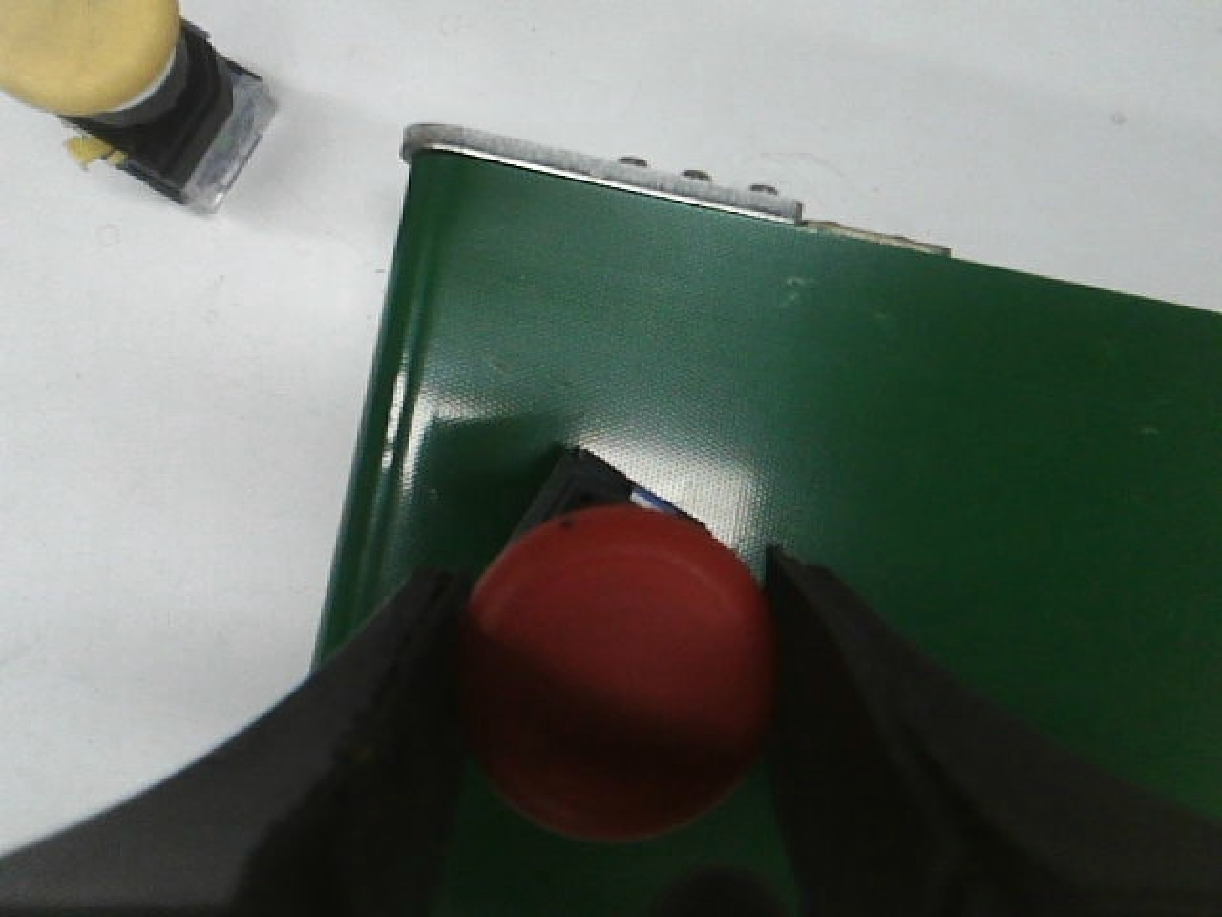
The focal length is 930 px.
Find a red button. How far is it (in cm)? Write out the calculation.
Location: (615, 694)
Edge pixels: (521, 811), (711, 534)
Apparent span = sqrt((711 - 521)^2 + (811 - 534)^2) = 336 px
Physical span: about 4.0 cm
Depth = focal length * physical span / apparent span = 930 * 4.0 / 336 = 11.1 cm
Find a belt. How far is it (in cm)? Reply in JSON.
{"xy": [860, 497], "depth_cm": 19.1}
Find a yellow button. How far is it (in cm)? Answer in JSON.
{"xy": [134, 86], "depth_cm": 18.0}
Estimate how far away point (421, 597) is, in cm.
11.1
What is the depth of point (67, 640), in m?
0.24
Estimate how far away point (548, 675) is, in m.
0.11
